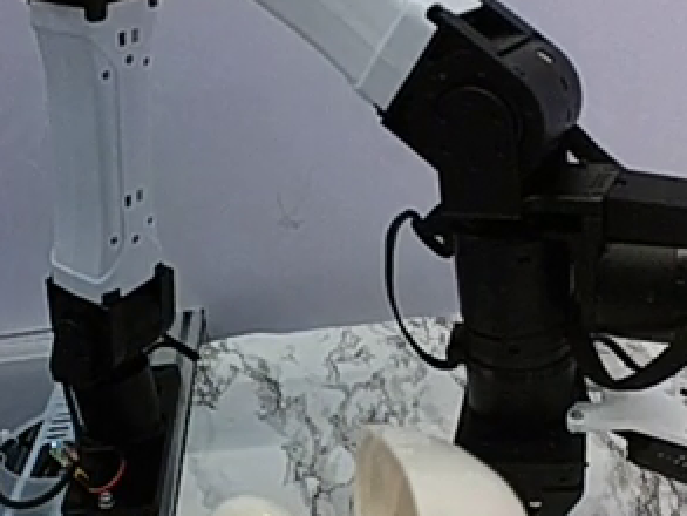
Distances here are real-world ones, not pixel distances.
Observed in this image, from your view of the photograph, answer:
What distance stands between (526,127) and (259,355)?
44.5cm

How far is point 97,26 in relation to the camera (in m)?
0.409

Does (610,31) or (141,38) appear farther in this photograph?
(610,31)

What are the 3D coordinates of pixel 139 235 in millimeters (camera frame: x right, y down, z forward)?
(-130, -15, 504)

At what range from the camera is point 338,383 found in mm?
657

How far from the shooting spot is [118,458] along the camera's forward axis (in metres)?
0.558

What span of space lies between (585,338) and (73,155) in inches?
11.95

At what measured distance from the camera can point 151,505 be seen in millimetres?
515

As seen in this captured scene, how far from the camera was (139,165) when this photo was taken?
0.480 metres

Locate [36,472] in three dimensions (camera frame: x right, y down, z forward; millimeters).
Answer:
(-234, 163, 571)

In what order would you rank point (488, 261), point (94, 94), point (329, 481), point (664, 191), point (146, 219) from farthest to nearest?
point (329, 481) → point (146, 219) → point (94, 94) → point (488, 261) → point (664, 191)

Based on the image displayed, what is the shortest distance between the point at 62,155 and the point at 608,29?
530 millimetres

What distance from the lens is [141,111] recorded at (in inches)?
18.38

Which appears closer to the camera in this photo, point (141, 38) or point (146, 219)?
point (141, 38)

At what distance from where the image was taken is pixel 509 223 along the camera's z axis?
1.117ft

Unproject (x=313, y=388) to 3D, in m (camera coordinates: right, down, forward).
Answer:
(-0.025, 0.106, 0.655)

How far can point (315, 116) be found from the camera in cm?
74.6

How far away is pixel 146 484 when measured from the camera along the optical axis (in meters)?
0.535

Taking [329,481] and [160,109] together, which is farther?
[160,109]

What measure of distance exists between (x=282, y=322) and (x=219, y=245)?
10.3cm

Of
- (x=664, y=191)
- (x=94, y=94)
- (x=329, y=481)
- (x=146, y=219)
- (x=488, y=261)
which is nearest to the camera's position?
(x=664, y=191)

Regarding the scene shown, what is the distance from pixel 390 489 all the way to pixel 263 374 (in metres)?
0.597

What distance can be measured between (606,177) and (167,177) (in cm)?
50.5
